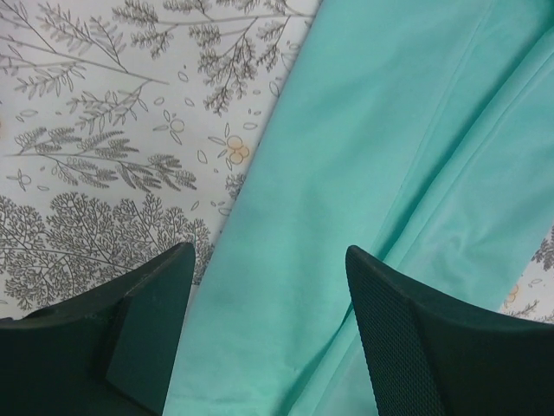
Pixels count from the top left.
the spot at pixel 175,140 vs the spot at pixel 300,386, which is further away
spot at pixel 300,386

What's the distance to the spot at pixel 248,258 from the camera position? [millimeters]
234

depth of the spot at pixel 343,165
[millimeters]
230

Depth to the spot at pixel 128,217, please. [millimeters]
217

